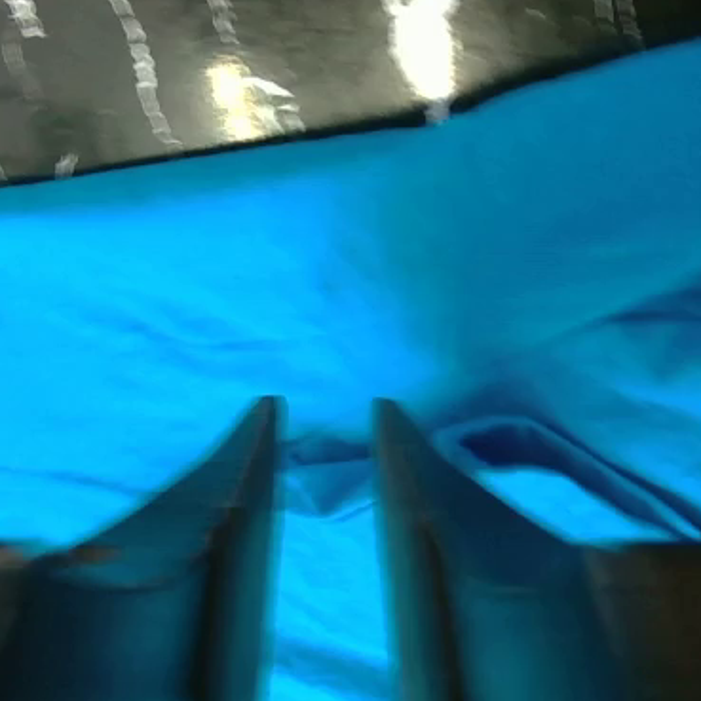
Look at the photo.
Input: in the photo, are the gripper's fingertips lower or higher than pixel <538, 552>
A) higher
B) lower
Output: A
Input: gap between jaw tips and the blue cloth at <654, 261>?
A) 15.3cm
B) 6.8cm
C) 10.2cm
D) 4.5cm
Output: B
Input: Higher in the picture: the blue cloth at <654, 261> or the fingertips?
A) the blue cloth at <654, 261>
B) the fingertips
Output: A
